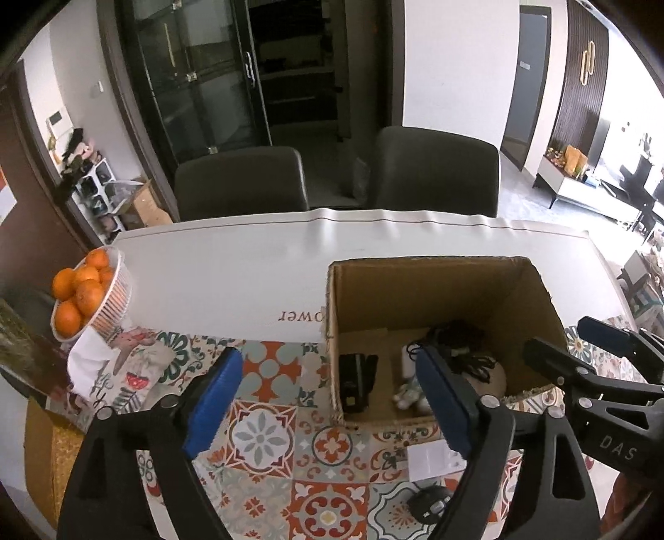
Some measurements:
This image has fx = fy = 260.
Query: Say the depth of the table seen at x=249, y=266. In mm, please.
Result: about 455mm
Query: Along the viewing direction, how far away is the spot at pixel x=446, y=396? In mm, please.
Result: about 81mm
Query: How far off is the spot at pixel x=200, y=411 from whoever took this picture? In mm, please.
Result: about 71mm
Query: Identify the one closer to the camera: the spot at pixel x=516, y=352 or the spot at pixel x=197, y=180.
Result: the spot at pixel x=516, y=352
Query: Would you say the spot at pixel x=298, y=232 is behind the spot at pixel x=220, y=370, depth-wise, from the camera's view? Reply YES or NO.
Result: YES
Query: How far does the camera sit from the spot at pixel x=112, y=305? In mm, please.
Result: about 364mm
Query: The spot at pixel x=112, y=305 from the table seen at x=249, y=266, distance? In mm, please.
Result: about 302mm
